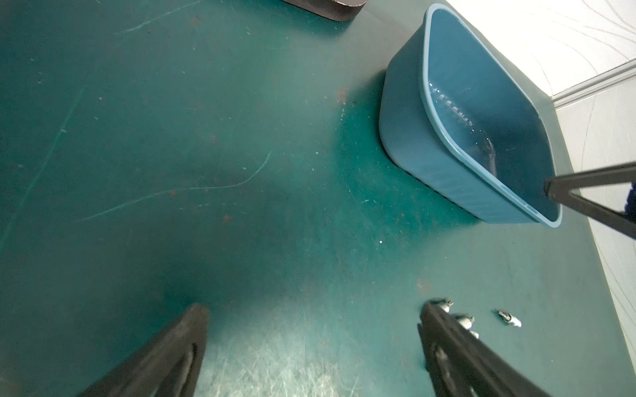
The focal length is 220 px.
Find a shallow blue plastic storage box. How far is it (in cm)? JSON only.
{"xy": [462, 130], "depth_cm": 29.9}
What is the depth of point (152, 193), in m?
0.12
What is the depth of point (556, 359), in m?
0.30
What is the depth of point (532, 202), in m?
0.27
